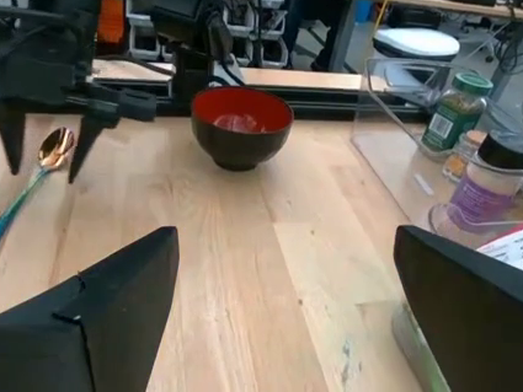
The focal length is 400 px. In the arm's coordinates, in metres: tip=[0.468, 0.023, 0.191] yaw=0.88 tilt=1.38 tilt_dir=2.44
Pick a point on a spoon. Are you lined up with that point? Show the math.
Spoon: pixel (23, 189)
Going straight down, the gripper lands: below the picture
Offset right in the picture ≈ -0.213 m
Offset up in the picture ≈ 0.233 m
Picture right, in the arm's axes = (cos(yaw), sin(yaw)) = (cos(0.88), sin(0.88)) = (0.637, 0.771)
Picture up, in the arm's axes = (-sin(yaw), cos(yaw)) = (-0.771, 0.637)
Move = offset right × picture right + offset up × picture up = -0.213 × (0.637, 0.771) + 0.233 × (-0.771, 0.637) = (-0.315, -0.016) m
Target = tip + move = (0.468, 0.023) + (-0.315, -0.016) = (0.153, 0.007) m
Distance to move = √((-0.315)² + (-0.016)²) = 0.315 m
Lined up (within 0.02 m)? 0.315 ≥ 0.02, so no
